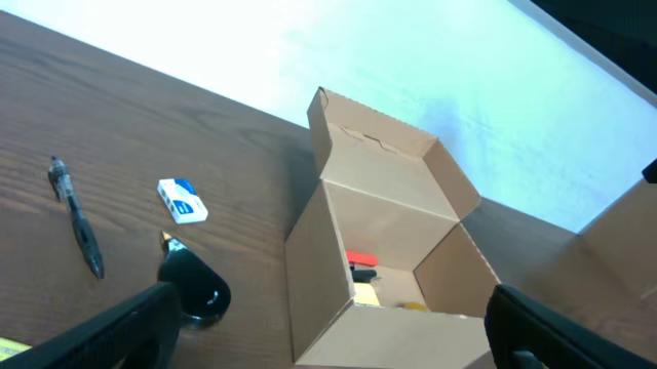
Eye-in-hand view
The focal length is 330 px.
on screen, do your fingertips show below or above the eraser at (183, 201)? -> below
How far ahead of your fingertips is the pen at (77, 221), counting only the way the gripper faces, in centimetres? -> about 15.8 cm
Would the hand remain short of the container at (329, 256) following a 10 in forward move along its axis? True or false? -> false
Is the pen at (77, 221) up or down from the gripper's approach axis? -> down
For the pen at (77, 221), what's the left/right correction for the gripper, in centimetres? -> 20.8 cm to the left
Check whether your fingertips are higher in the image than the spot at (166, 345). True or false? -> true
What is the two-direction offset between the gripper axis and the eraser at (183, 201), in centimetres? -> 14.8 cm to the left; 8.9 cm down
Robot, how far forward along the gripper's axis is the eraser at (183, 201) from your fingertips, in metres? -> about 0.220 m
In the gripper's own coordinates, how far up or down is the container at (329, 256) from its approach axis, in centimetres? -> 10.2 cm down
